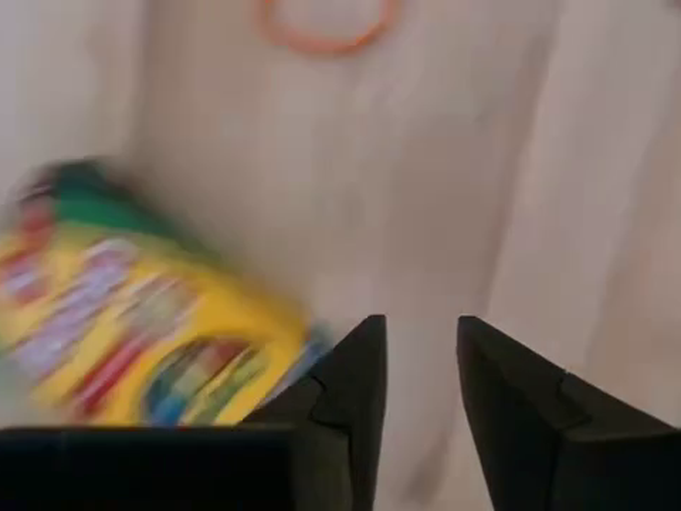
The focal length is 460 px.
If you stretched a string from the yellow-and-green crayon box at (111, 315) straight to the point at (544, 40), how long would it be? Answer: ~0.167 meters
Compute the depth of the yellow-and-green crayon box at (111, 315) in camera coordinates. Answer: ~0.148 meters
Need depth of the point at (43, 61) from the camera. Answer: ~0.159 meters
how far apart the point at (43, 61) and the point at (155, 182) Answer: ~0.051 meters
